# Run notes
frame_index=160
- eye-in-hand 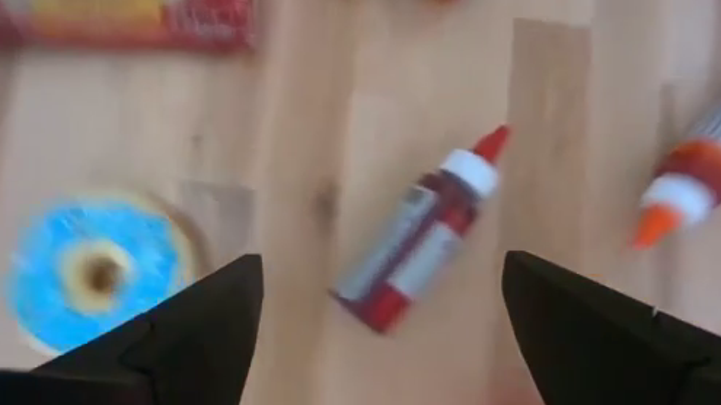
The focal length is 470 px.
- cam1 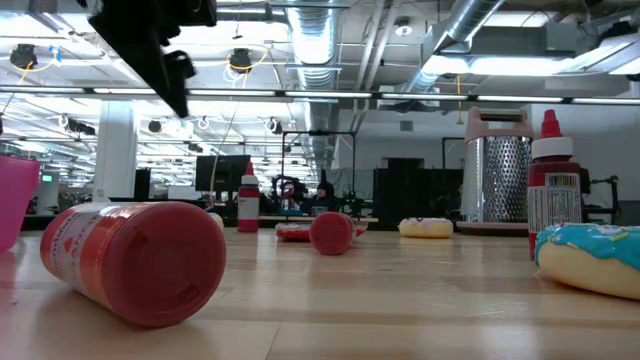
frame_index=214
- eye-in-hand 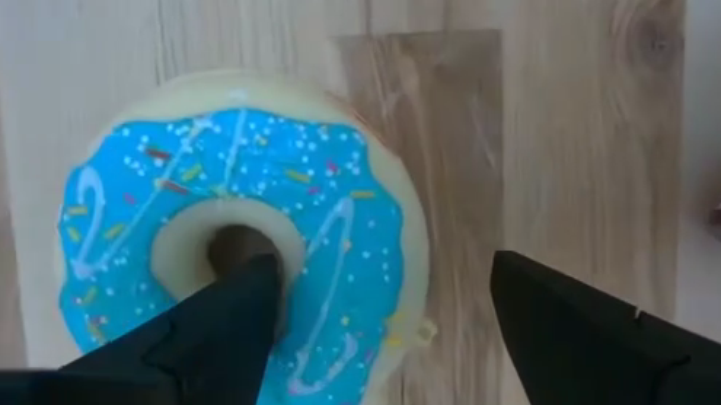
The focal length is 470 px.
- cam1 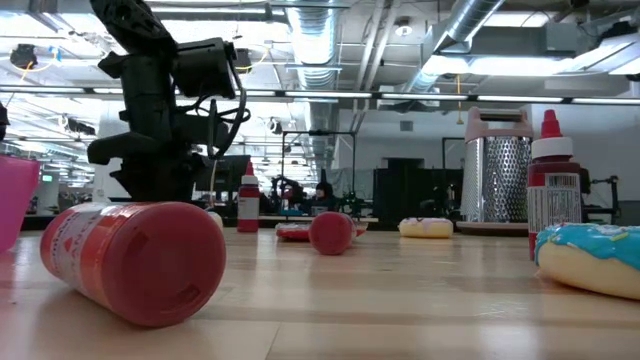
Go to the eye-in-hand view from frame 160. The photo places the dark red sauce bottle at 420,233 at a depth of 22 cm.
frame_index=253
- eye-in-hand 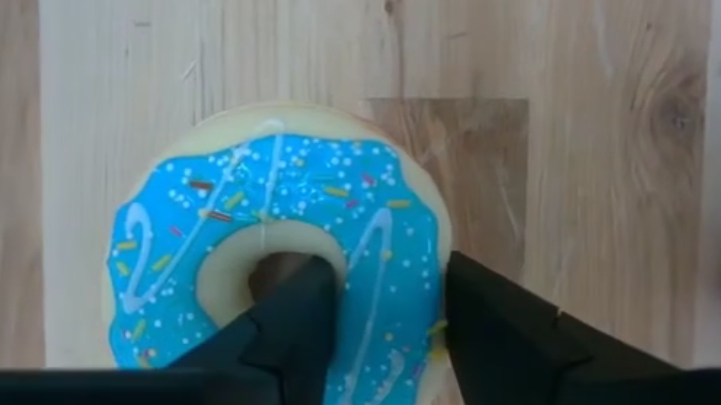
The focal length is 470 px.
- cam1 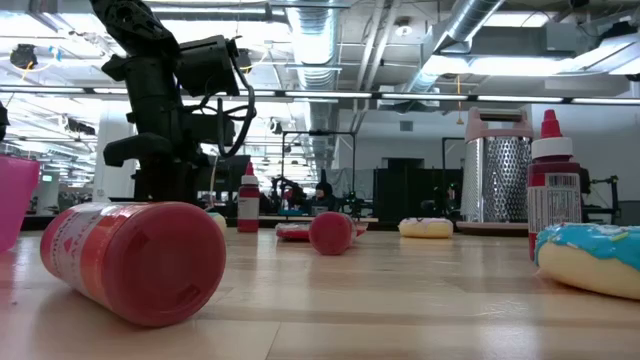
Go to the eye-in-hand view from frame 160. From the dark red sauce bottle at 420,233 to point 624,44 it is 17 cm.
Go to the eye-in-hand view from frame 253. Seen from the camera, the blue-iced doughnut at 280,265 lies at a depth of 10 cm.
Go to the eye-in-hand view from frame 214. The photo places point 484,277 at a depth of 12 cm.
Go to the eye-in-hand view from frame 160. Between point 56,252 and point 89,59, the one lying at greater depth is point 89,59.
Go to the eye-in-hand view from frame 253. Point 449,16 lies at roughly 12 cm from the camera.
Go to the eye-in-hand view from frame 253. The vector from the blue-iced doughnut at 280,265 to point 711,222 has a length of 11 cm.
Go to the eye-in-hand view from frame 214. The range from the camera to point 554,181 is 12 cm.
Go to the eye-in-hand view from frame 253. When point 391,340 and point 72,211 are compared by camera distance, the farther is point 72,211.
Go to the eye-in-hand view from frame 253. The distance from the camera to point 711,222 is 12 cm.
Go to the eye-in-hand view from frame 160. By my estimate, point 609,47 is 27 cm from the camera.
